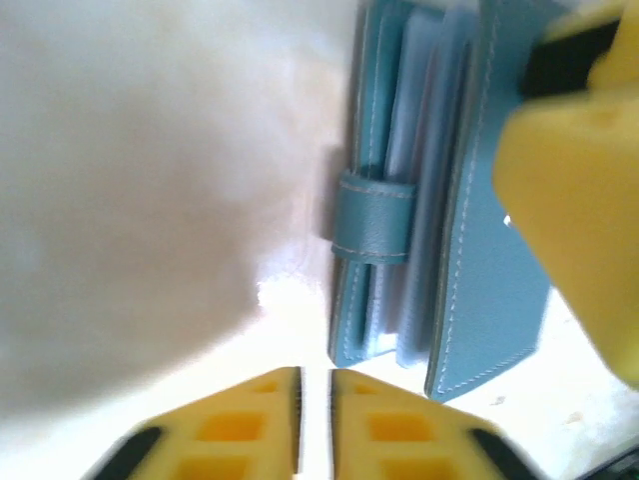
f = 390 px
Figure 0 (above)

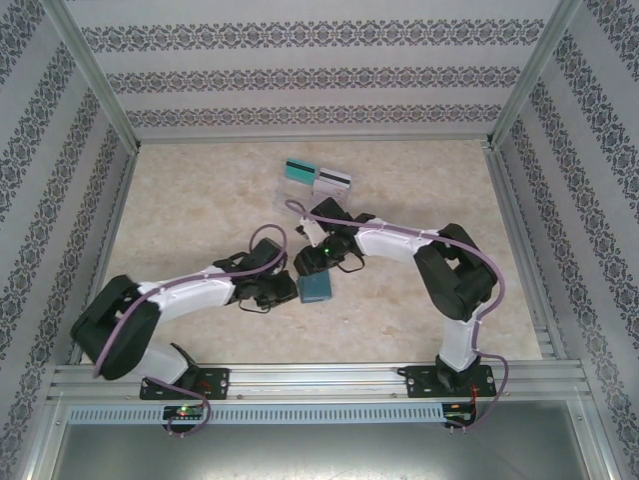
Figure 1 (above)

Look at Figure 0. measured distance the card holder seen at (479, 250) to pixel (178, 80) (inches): 3.2
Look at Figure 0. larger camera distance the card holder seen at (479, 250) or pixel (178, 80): card holder seen at (479, 250)
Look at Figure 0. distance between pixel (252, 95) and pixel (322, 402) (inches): 3.8
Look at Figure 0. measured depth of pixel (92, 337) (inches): 3.4
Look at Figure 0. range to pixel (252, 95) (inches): 3.4
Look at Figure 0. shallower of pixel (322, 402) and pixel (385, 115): pixel (385, 115)
